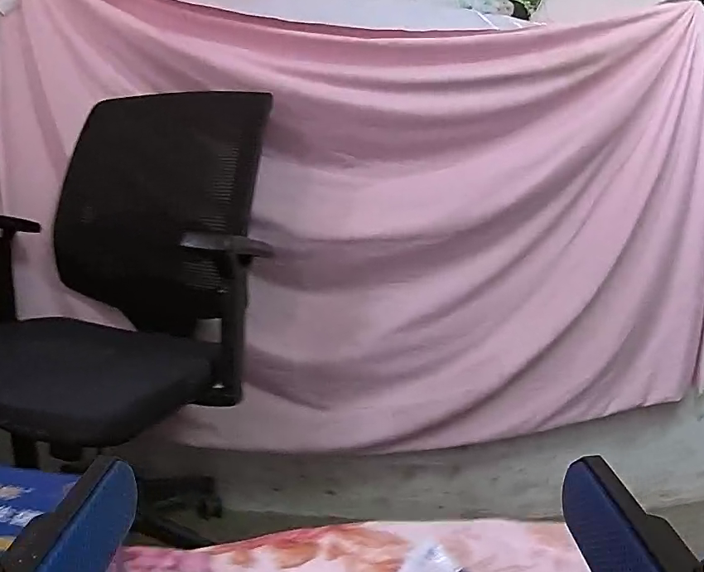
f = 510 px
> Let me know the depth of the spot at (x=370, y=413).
roughly 1098 millimeters
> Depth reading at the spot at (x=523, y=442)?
roughly 1205 millimeters
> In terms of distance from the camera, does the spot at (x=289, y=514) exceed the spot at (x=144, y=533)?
yes
